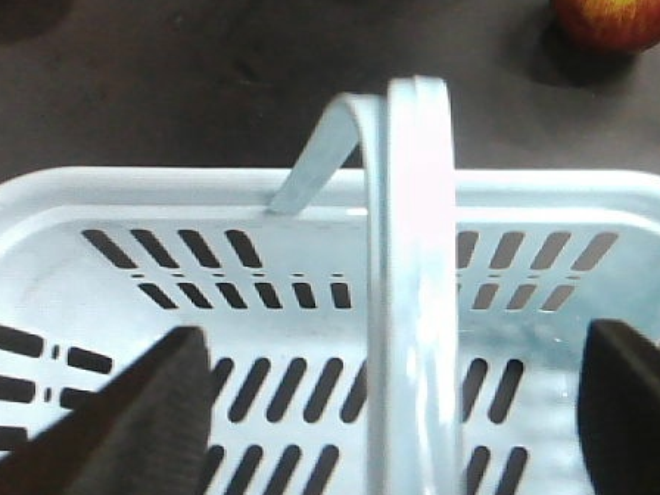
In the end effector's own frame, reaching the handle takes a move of 0.000 meters right, 0.038 meters up and 0.012 meters forward.
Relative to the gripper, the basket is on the left.
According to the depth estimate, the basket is 0.263 meters from the camera.
